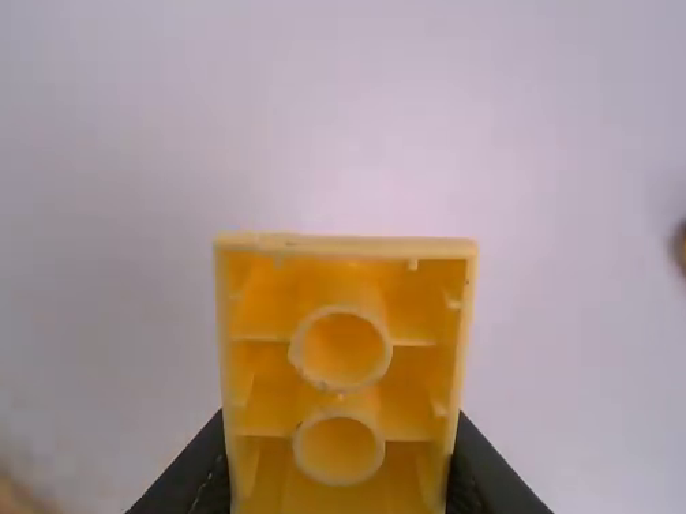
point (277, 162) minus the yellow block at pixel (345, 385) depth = 17.8cm.
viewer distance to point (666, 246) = 28.7cm.
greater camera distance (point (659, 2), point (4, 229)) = Point (659, 2).
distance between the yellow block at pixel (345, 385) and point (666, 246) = 27.7cm.
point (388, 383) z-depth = 7.9cm.
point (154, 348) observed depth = 24.7cm.
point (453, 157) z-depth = 26.4cm.
